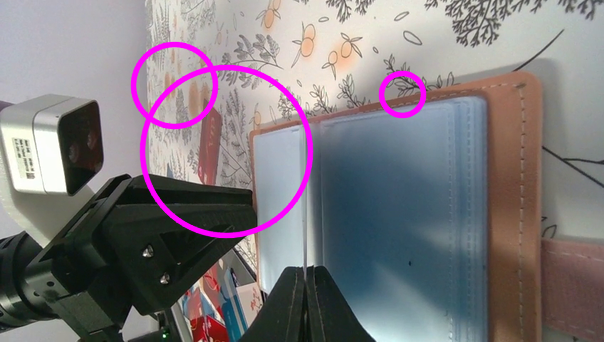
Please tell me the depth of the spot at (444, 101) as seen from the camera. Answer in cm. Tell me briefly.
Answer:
Roughly 8.6 cm from the viewpoint.
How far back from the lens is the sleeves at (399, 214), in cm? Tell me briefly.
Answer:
10.0 cm from the camera.
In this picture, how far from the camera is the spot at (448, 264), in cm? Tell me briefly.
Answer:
That's 8.7 cm.
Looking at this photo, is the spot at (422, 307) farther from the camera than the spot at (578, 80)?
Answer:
Yes.
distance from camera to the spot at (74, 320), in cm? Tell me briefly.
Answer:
Approximately 15.4 cm.
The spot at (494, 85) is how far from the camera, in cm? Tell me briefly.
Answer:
Depth: 7.9 cm.
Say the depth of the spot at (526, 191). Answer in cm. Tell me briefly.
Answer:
About 7.4 cm.
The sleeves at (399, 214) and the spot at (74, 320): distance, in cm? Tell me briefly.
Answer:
16.9 cm or so.
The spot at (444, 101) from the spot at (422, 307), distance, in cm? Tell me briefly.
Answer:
Just about 6.3 cm.
